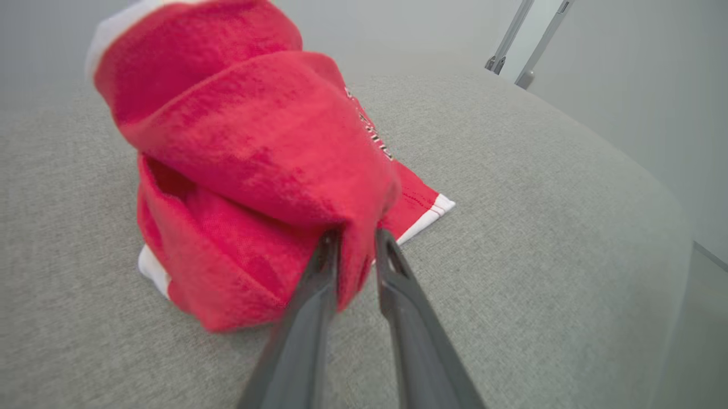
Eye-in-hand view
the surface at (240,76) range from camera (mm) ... 87
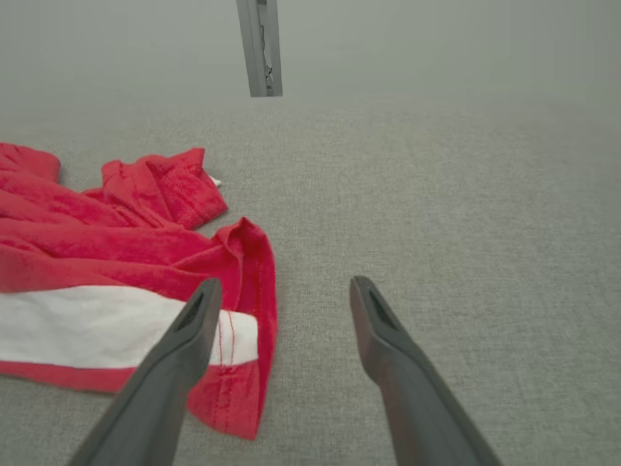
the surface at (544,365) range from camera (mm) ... 156
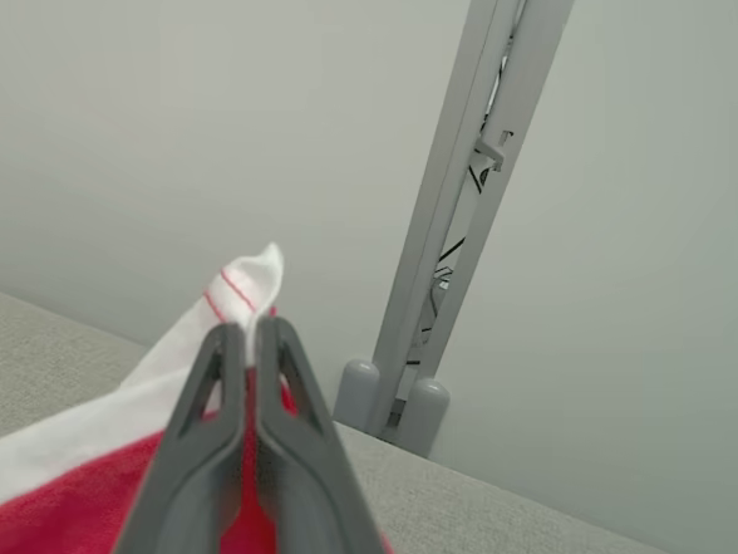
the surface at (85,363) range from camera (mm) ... 369
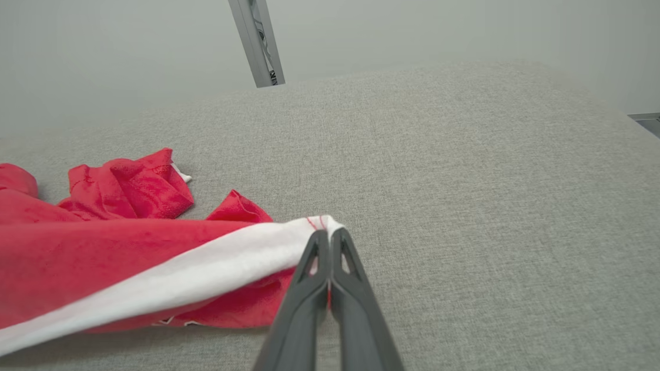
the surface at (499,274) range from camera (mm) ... 151
